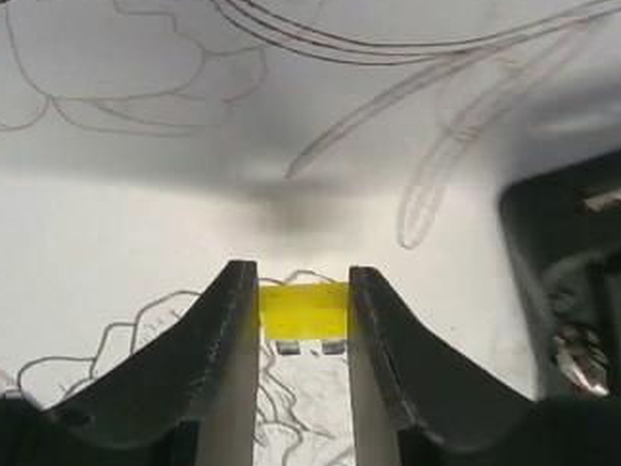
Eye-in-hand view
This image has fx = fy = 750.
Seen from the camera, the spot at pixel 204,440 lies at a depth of 3.0 inches.
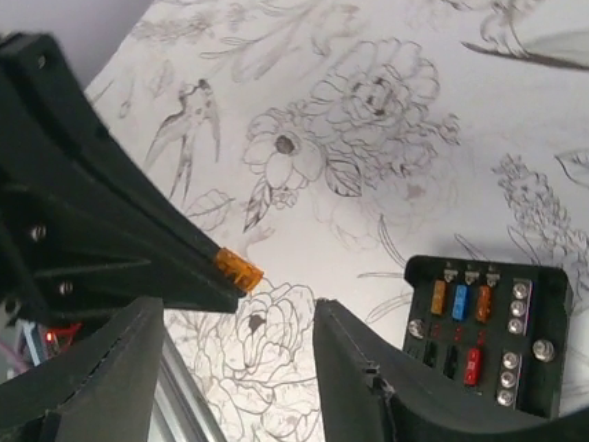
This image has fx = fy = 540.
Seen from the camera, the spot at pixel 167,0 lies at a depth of 25.6 inches.
